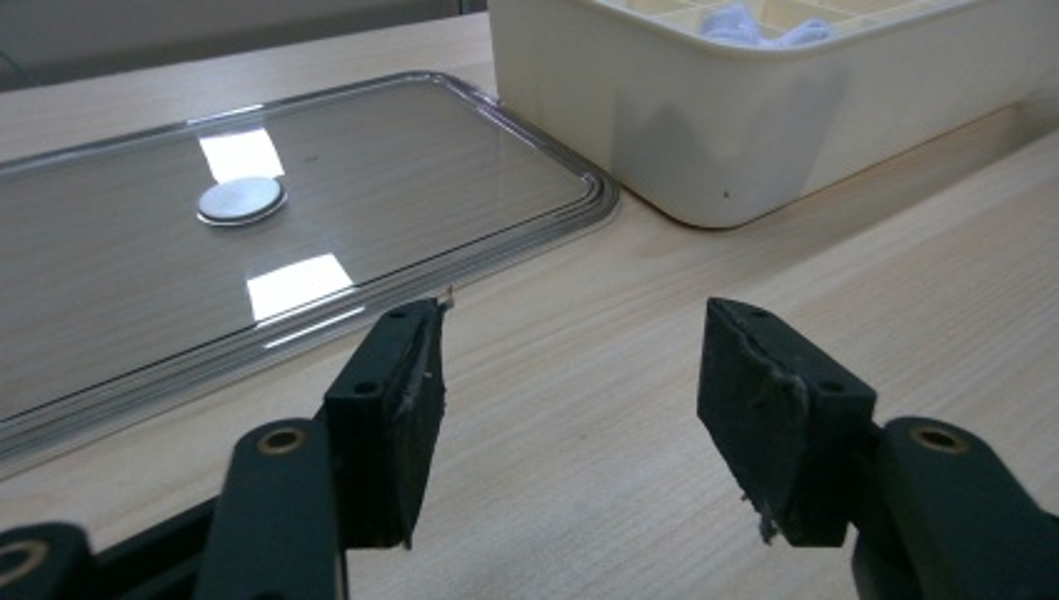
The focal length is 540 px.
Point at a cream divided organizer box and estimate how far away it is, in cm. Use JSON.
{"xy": [733, 101], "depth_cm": 18.7}
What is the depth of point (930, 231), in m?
0.234
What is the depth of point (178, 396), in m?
0.165
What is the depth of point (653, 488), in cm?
14.5
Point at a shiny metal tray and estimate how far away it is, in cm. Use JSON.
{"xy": [161, 301], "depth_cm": 19.3}
